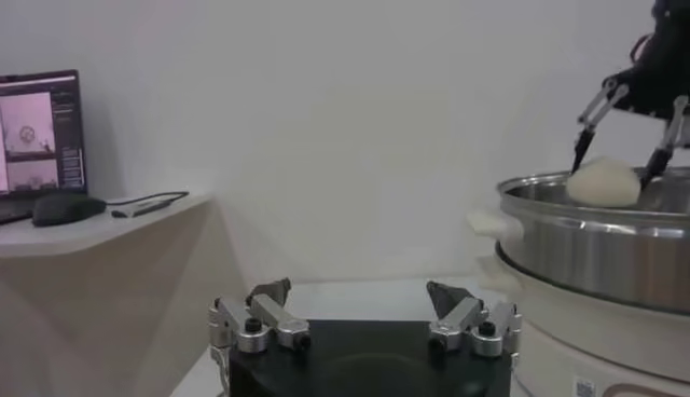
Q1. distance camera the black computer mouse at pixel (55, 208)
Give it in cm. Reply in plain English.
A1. The black computer mouse at pixel (55, 208) sits about 50.0 centimeters away.

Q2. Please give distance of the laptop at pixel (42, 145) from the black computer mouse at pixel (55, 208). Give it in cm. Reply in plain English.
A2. About 29.8 centimeters apart.

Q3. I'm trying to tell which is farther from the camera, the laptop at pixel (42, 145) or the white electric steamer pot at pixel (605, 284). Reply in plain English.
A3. It would be the laptop.

